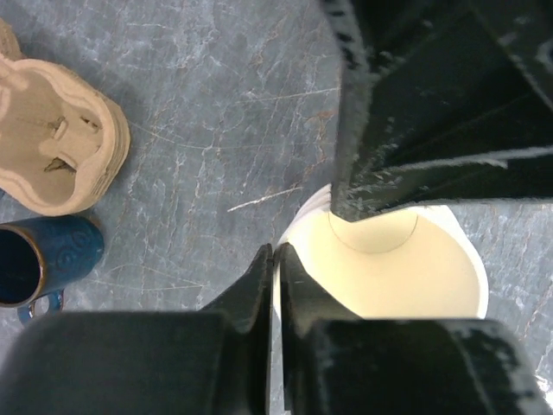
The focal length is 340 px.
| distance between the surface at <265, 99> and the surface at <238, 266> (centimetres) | 14.8 |
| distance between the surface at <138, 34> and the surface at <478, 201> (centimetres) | 30.8 |
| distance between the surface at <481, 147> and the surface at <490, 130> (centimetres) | 0.4 |
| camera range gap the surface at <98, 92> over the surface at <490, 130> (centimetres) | 17.4 |
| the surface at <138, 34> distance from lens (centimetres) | 29.4 |
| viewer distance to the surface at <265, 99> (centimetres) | 28.7 |
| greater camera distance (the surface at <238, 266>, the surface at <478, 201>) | surface at <238, 266> |
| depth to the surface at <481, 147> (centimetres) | 7.5 |
